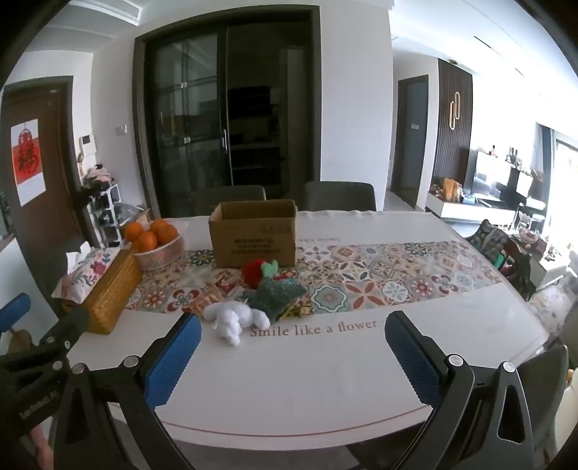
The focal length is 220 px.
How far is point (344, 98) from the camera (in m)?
1.384
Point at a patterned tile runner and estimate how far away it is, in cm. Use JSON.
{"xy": [348, 278], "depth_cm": 59.1}
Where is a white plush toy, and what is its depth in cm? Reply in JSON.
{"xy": [231, 315], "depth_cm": 40.4}
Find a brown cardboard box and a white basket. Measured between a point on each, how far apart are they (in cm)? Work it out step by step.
Brown cardboard box: pixel (247, 230), depth: about 57.2 cm
White basket: pixel (153, 260), depth: about 59.8 cm
Difference in the image plane: about 32.7 cm
Depth difference = 59.8 - 57.2 = 2.6 cm
Total distance = sqrt(difference in the image plane^2 + depth difference^2) = sqrt(32.7^2 + 2.6^2) = 32.8 cm
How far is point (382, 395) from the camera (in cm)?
30.8
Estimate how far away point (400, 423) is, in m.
0.254
